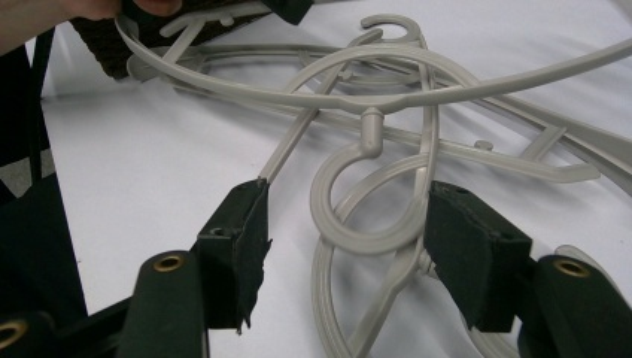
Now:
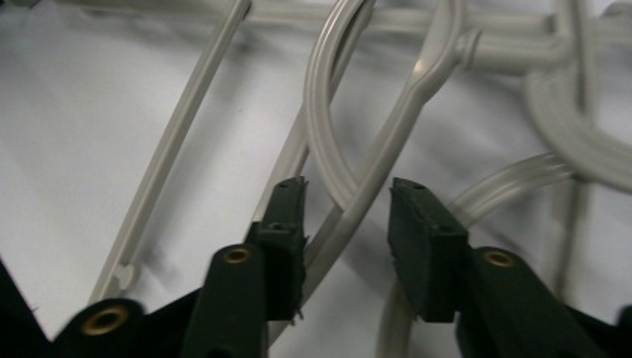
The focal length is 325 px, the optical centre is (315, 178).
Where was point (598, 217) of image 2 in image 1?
hidden
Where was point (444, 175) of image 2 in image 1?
[370, 224]
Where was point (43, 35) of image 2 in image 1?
[145, 97]
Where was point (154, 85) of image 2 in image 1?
[204, 139]
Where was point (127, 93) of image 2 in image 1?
[185, 140]
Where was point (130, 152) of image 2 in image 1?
[175, 175]
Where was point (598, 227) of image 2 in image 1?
hidden
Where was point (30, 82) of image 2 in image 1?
[126, 123]
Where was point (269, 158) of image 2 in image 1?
hidden
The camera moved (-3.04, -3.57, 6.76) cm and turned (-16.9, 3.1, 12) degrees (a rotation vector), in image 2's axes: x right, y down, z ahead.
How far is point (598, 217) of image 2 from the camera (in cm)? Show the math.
In image 1: hidden, so can't triangulate
Depth by eye ≈ 11.6 cm
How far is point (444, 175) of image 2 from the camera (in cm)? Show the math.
In image 1: (370, 224)
Lens distortion: small
Corrected for the turn = (370, 224) rotated by (16.9, -3.1, -12) degrees = (351, 117)
Parallax in x = 351 - 444 = -93 px
Pixels from centre = 351 - 315 = 36 px
Depth = (focal length · move right - pixels from centre · move ahead) / parallax = (325 · (-3.04) - 36 · 6.76) / (-93) = (-988 - 243.36) / (-93) = -1231.36 / (-93) = 13.2 cm
